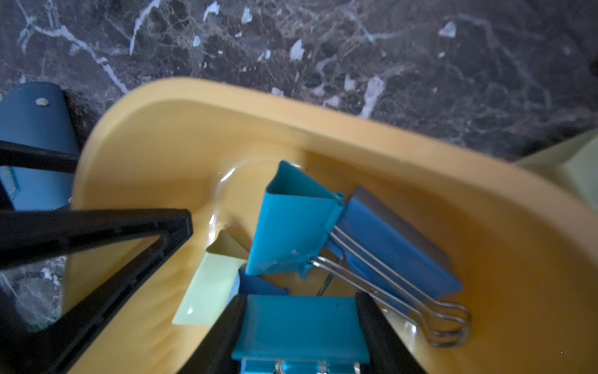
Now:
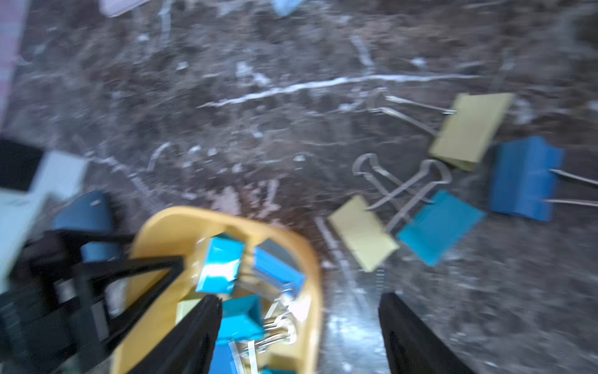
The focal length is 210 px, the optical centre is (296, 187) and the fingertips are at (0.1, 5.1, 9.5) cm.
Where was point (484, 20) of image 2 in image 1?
out of view
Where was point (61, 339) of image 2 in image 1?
out of view
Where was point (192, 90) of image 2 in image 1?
out of view
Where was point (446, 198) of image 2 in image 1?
out of view
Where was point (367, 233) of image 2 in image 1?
out of view
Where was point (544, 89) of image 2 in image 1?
out of view
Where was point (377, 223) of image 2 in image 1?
out of view
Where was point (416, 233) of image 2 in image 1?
out of view
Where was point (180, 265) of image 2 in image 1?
[183, 225]
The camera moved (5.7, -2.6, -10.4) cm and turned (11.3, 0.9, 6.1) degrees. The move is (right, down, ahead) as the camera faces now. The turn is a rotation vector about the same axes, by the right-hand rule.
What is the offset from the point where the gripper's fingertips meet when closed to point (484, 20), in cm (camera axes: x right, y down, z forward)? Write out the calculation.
In image 1: out of view, so can't triangulate
Depth ≈ 17.4 cm
Right of the camera ≈ 15.6 cm
Down from the camera ≈ -13.0 cm
Offset = (right, down, depth) − fingertips = (15.6, -13.0, 17.4) − (0.1, 5.1, 9.5) = (15.5, -18.1, 7.9) cm
Would the fingertips close on that exact spot? no
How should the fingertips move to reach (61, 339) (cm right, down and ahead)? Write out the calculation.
In image 1: out of view, so can't triangulate
Depth ≈ 13.3 cm
Right of the camera ≈ -15.0 cm
Down from the camera ≈ 9.0 cm
Offset = (right, down, depth) − fingertips = (-15.0, 9.0, 13.3) − (0.1, 5.1, 9.5) = (-15.1, 3.9, 3.8) cm
Would the fingertips close on that exact spot? no
